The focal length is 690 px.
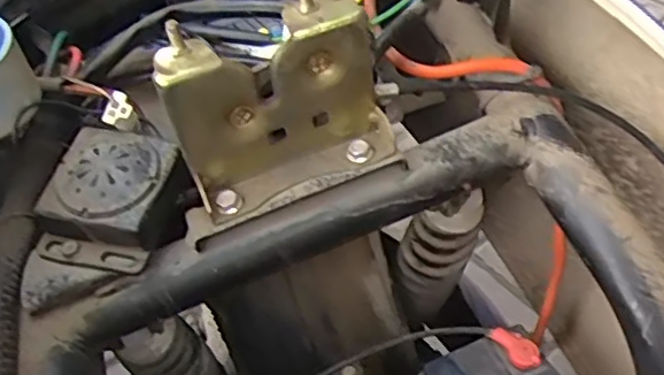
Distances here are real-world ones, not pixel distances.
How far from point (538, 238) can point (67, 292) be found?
355 mm

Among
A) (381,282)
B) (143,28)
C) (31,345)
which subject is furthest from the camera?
(381,282)

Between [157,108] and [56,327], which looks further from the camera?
[157,108]

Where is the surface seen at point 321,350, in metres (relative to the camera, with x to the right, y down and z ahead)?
(-0.008, 0.115, 0.487)

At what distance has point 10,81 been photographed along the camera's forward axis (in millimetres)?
296

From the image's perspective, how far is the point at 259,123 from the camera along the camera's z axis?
1.068ft

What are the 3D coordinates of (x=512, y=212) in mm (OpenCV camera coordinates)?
(140, 19, 533)

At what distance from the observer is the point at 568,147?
36.1 centimetres

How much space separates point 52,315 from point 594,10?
1.045 ft

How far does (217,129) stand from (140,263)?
7.1 cm

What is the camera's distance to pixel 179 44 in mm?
297

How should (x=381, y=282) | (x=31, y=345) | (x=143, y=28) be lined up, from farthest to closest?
(x=381, y=282) > (x=143, y=28) > (x=31, y=345)

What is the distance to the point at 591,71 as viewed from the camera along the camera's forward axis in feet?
1.355

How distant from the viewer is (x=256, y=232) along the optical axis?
33.4 centimetres

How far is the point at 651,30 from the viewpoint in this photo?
281mm

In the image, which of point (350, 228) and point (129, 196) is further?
point (350, 228)

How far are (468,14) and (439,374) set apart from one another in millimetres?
218

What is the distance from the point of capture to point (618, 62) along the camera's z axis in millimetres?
387

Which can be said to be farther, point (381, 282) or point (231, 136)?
point (381, 282)

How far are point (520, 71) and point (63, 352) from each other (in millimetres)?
276

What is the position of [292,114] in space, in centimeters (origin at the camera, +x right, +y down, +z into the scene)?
(-1.9, -3.5, 32.9)

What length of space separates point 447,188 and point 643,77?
128 mm

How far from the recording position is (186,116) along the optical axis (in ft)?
1.000
